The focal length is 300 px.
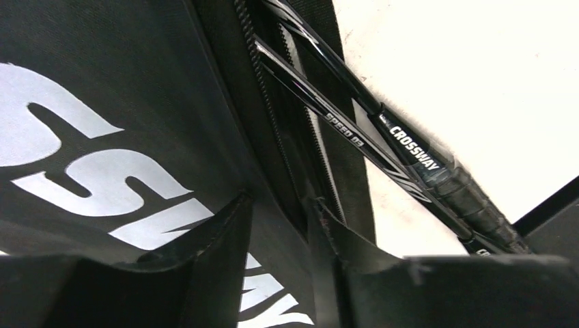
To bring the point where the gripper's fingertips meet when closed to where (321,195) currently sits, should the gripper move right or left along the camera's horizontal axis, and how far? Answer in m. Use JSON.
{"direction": "right", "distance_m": 0.023}

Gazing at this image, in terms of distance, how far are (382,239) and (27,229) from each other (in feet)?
0.541

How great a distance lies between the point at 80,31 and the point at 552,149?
0.796 feet

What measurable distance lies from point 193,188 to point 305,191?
0.056 metres

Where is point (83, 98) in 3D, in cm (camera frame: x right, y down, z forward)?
(-7.7, -2.6, 11.0)

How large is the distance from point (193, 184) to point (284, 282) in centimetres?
10.3

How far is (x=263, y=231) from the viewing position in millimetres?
166

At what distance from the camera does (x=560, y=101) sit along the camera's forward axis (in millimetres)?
155

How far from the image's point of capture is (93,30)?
0.097 meters

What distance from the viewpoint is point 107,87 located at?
4.27 inches

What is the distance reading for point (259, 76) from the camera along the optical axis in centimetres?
11.3

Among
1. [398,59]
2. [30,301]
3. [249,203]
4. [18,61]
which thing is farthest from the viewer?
[249,203]

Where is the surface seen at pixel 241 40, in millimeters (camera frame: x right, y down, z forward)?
(-17, -45, 104)

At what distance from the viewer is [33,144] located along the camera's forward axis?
0.385 feet

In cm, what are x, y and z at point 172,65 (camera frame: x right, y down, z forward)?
(-4.2, -3.7, 10.7)

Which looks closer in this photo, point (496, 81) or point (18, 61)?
point (18, 61)

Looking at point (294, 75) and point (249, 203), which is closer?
point (294, 75)

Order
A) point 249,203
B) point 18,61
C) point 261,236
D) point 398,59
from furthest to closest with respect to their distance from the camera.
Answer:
point 261,236 > point 249,203 > point 398,59 > point 18,61

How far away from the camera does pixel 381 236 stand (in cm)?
9.2

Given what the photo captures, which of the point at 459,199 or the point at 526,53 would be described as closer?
the point at 526,53

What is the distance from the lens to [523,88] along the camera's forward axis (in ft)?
0.479

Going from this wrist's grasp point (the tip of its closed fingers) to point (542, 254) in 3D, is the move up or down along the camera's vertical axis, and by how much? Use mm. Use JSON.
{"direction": "down", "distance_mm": 56}

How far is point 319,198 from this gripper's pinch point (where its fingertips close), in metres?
0.023

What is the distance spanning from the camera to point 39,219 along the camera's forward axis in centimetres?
14.0

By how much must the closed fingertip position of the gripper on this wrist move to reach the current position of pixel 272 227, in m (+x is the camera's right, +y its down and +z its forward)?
(-0.004, 0.017, 0.016)

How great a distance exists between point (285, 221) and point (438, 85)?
102 mm

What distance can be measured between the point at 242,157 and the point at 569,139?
190 mm
